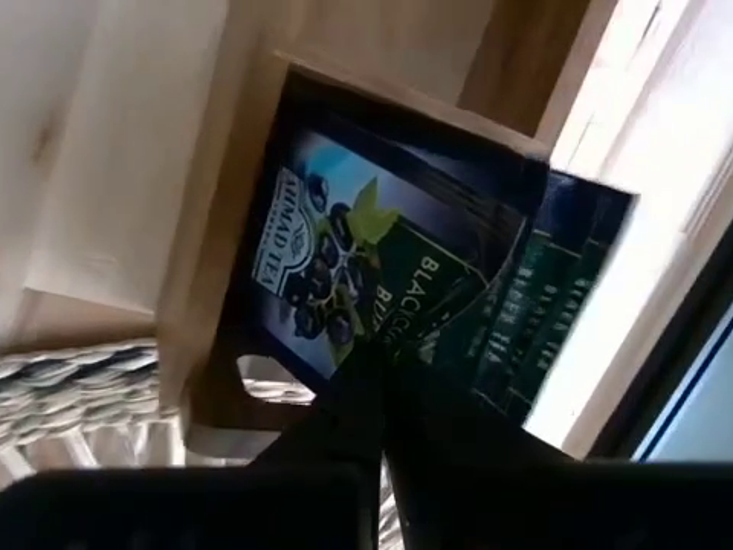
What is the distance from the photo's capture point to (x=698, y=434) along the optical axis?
281mm

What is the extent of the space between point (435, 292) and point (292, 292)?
0.034 metres

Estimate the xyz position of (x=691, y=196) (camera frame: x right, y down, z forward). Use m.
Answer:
(0.144, -0.035, 0.228)

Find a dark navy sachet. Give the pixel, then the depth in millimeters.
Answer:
(361,243), 105 millimeters

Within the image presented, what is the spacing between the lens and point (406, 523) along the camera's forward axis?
82 mm

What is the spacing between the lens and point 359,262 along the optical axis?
105 mm

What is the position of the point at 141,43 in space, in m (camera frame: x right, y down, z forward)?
(-0.058, -0.059, 0.123)

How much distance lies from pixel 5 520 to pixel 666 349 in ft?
0.936

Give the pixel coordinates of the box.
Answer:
(223,229)

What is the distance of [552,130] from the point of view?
0.401 ft

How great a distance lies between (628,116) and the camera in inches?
7.76

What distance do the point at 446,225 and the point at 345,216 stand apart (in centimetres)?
2.2

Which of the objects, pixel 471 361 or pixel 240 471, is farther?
pixel 471 361

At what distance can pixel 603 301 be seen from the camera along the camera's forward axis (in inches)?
9.21

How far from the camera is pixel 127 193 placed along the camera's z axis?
13.6 centimetres

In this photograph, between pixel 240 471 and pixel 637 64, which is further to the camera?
pixel 637 64

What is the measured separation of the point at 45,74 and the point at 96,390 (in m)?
0.091

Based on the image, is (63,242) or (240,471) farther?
(63,242)

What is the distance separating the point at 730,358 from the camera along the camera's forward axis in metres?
0.267
